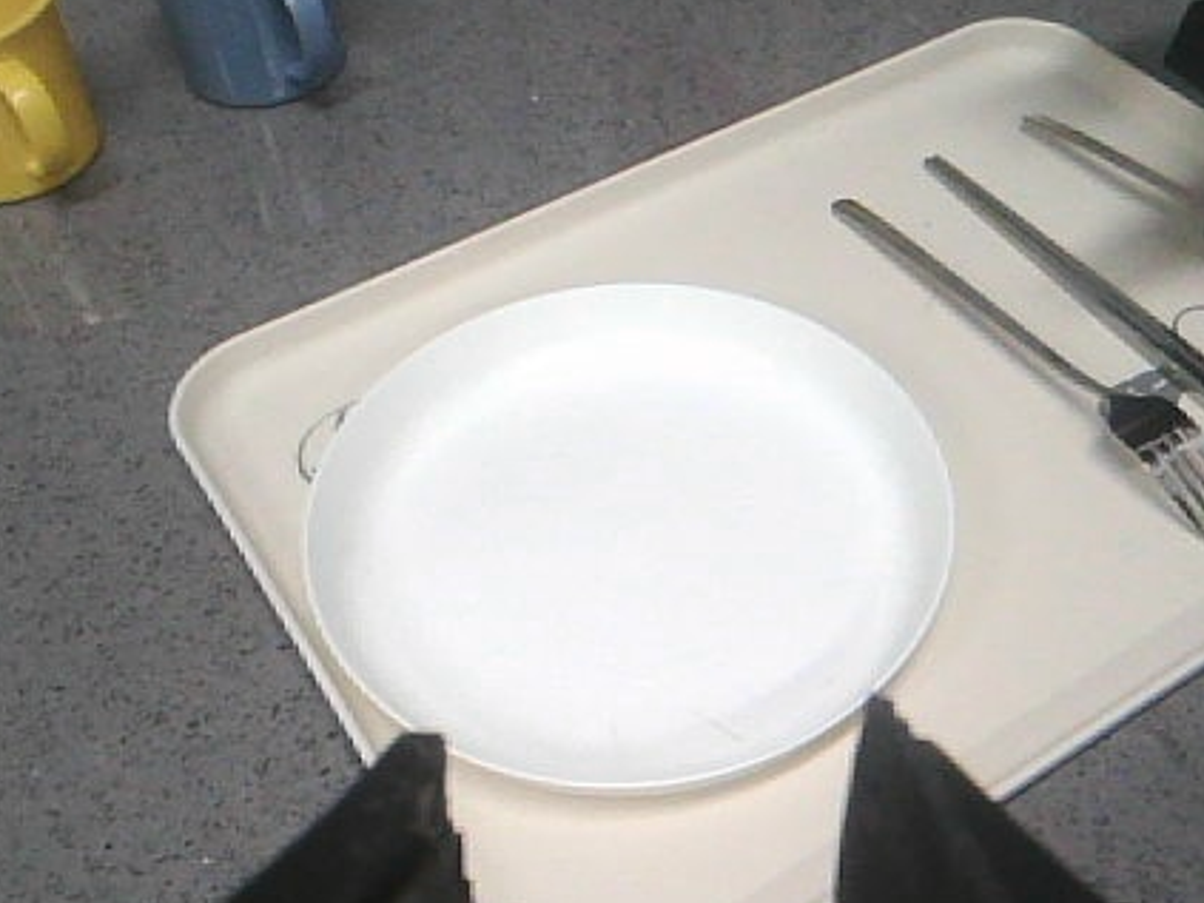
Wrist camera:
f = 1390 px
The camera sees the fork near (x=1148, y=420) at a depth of 41 centimeters.
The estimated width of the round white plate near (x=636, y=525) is 18 centimeters.
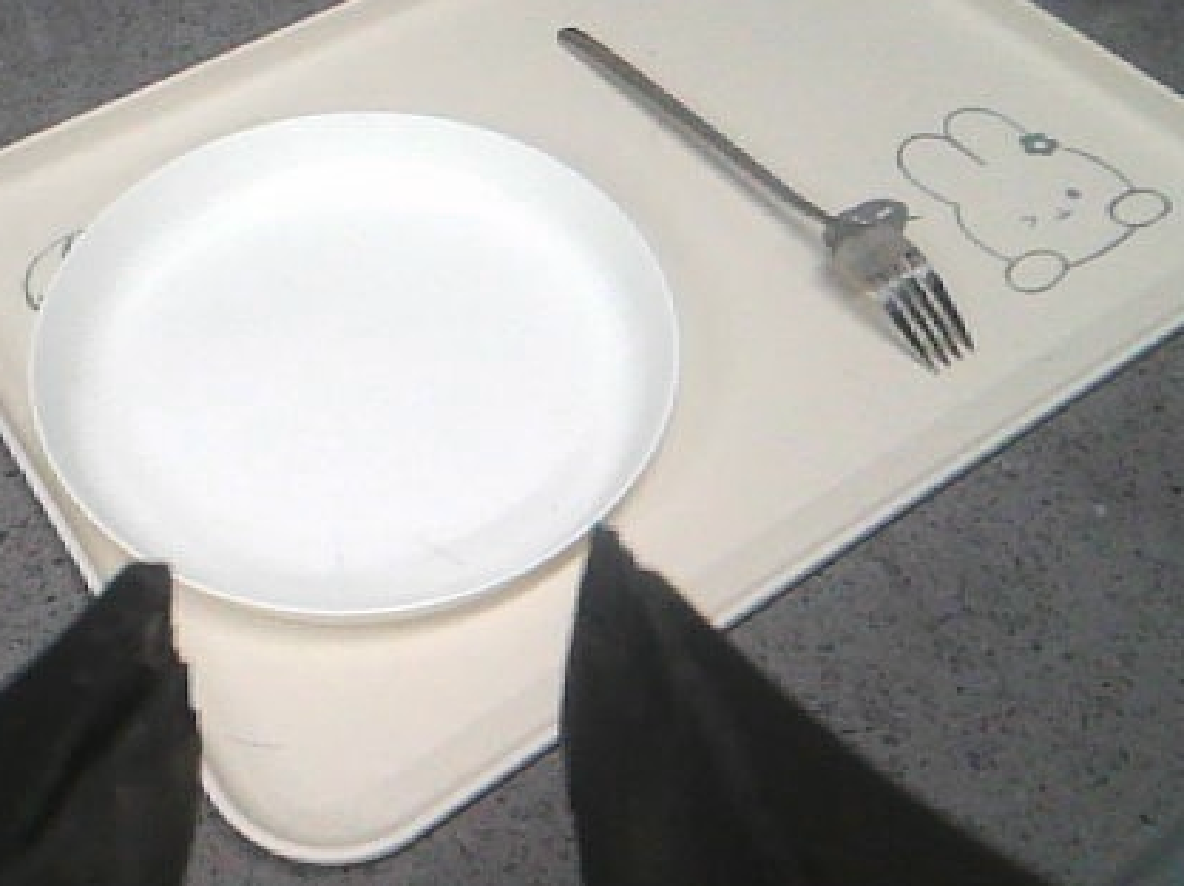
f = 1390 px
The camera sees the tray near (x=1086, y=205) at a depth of 44 centimeters.
